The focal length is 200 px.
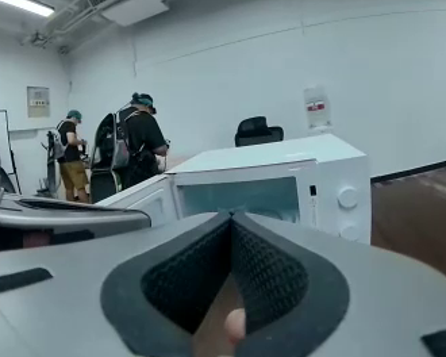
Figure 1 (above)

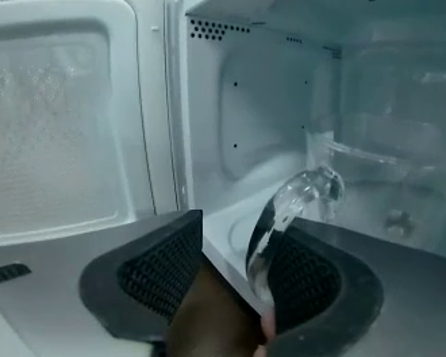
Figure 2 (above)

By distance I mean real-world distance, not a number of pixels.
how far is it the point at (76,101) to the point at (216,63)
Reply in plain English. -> Going straight from the point at (76,101) to the point at (216,63) covers 0.11 m.
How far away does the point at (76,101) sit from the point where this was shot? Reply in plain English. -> The estimated depth of the point at (76,101) from the camera is 0.12 m.
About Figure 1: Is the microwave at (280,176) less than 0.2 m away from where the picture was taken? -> no
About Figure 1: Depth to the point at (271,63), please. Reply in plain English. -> Relative to the camera, the point at (271,63) sits at a depth of 2.14 m.
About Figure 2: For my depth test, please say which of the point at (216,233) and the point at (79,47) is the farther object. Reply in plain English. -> Of the pair the point at (216,233) and the point at (79,47), the one farther out is the point at (216,233).
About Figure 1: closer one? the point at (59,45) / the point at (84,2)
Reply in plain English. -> Measured from the camera, the closer of the point at (59,45) and the point at (84,2) is the point at (84,2).
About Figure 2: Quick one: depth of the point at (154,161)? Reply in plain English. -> The photo places the point at (154,161) at a depth of 0.16 m.
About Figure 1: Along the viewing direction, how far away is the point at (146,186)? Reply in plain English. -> The camera sees the point at (146,186) at a depth of 0.42 m.
